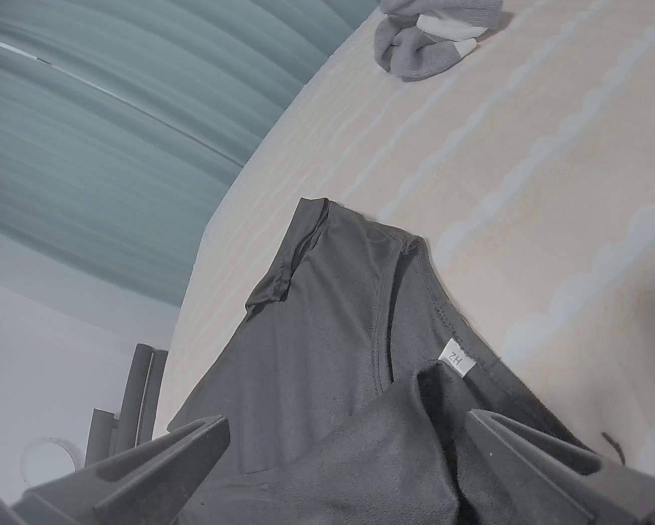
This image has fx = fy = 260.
Operator: Let me know the depth of pixel [191, 372].
Robot: Roughly 51.8cm.
Operator: i need the depth for pixel [389, 295]
Robot: Roughly 17.4cm.
Operator: Quick one: depth of pixel [176, 119]?
Robot: Roughly 127.2cm.
Operator: Could you estimate how far pixel [318, 211] is from the camera?
Robot: Roughly 28.9cm.
Operator: Depth reading at pixel [498, 279]?
Robot: Roughly 12.5cm.
Operator: How long would a straight line from pixel [311, 322] to pixel [191, 372] be?
Robot: Roughly 44.9cm.
Operator: Is pixel [441, 220] at less than 30cm from the camera? Reply YES or NO.
Robot: YES.
Operator: Pixel [389, 295] from pixel [176, 119], distance?
Robot: Roughly 165.0cm.
